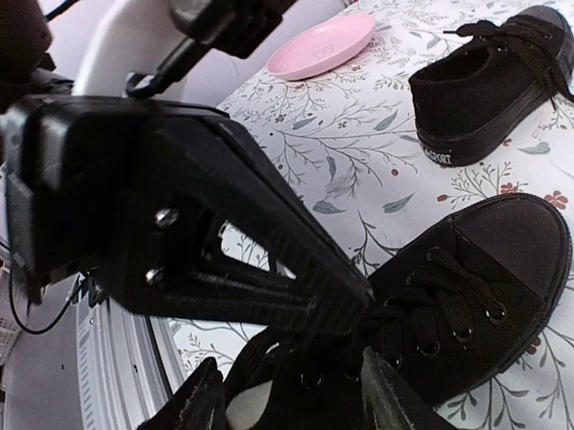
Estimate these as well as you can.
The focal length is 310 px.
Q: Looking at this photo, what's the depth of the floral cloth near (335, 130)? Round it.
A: 12 inches.
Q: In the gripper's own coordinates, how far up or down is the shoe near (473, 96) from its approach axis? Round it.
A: It's 3 inches up.
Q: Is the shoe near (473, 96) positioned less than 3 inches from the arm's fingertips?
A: No.
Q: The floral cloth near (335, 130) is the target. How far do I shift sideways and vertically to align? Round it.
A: Right 2 inches, up 1 inch.
